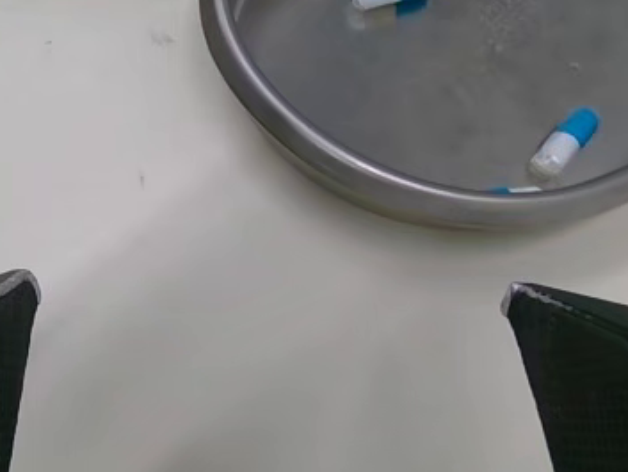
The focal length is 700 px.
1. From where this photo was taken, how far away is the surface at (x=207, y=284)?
15.1 cm.
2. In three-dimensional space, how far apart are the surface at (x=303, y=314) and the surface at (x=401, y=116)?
5.6 cm.
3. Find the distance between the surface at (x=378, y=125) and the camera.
17.0 cm.
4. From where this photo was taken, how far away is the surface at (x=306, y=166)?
14.9 cm.
